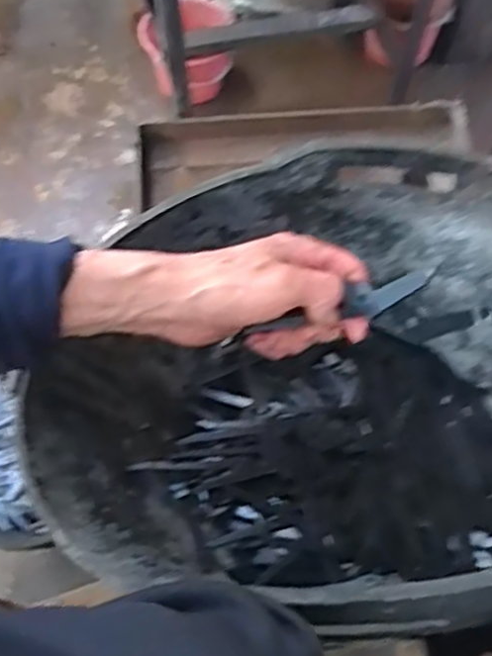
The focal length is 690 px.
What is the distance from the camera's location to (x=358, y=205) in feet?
1.810

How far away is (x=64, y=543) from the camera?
16.56 inches

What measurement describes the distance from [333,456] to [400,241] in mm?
187

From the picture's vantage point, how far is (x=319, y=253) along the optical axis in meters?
0.429

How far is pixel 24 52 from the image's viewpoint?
1.794 meters

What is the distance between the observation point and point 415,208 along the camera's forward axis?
0.543 metres

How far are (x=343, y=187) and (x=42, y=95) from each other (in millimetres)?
1425

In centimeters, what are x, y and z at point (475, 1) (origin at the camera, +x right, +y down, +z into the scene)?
(55.6, -79.1, 160.6)

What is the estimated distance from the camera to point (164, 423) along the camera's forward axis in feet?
1.965

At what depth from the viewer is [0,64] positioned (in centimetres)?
176.4

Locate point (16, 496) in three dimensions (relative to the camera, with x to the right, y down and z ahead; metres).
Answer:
(-0.377, 0.272, 1.178)

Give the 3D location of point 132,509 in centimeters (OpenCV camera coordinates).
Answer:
(-8.3, 13.2, 52.8)

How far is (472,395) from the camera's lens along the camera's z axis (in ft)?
2.061

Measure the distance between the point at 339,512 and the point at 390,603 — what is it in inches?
7.34

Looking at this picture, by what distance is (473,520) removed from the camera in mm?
534
